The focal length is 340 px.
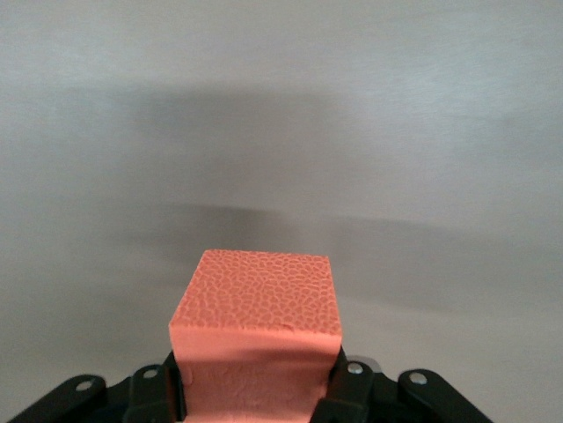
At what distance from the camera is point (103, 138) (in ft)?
0.826

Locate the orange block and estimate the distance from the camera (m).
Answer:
(257, 331), 0.112 m

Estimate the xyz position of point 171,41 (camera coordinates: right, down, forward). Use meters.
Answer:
(-0.075, -0.114, 0.226)

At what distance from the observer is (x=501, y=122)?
21.7 cm

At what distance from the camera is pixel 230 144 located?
242mm

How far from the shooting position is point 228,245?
265 mm

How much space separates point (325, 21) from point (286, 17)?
0.081 ft

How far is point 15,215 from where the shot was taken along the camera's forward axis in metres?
0.280

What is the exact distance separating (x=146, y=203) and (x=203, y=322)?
0.578ft

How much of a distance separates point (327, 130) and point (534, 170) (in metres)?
0.140

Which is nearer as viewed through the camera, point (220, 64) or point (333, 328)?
point (333, 328)

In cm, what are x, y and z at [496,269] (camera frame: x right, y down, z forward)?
(15.6, 4.1, 24.7)

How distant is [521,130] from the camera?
0.714ft

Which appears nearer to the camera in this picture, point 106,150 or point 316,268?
point 316,268

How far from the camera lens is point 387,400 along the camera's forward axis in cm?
10.4

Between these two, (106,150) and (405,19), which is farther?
(106,150)

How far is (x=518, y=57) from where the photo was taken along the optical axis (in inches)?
8.10

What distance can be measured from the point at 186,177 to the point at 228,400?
0.552 ft
